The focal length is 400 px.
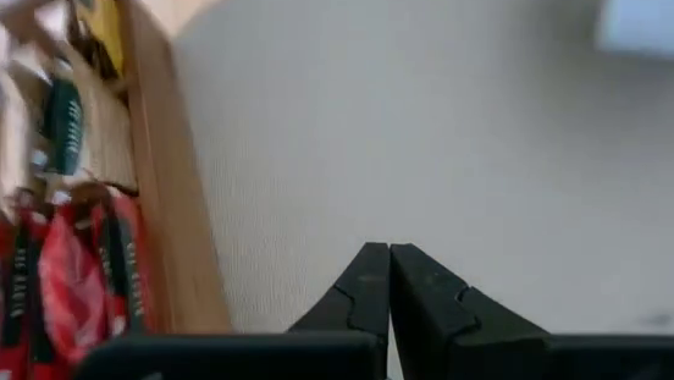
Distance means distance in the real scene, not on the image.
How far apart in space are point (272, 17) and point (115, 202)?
176mm

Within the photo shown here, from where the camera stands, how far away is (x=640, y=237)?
16.9 cm

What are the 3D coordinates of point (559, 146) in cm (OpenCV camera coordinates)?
(11.4, -2.2, 19.6)

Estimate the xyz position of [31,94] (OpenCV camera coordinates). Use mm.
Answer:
(-137, -43, 179)

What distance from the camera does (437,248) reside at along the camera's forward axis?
0.612ft

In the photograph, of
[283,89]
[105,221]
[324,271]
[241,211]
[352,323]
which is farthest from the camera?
[283,89]

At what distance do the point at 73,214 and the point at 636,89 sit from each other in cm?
27.9

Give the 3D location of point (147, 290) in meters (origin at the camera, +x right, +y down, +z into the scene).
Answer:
(-0.076, 0.040, 0.160)

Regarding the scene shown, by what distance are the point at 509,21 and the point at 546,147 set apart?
0.09 metres

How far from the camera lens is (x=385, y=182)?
0.21 metres

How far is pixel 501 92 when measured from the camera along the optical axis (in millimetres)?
217

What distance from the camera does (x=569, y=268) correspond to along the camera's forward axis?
17.1cm

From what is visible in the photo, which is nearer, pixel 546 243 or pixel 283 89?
pixel 546 243

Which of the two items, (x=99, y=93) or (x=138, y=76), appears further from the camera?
(x=138, y=76)

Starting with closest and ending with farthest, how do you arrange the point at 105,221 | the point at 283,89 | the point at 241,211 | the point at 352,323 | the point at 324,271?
the point at 352,323 → the point at 105,221 → the point at 324,271 → the point at 241,211 → the point at 283,89

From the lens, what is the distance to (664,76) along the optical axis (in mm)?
200

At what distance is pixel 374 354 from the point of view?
0.115 feet

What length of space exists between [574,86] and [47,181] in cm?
26.3

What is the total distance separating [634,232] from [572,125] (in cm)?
6.1

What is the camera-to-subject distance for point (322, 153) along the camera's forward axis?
0.22 m

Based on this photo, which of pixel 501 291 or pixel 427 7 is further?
pixel 427 7

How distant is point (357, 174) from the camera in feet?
0.70

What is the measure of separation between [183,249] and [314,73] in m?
0.13
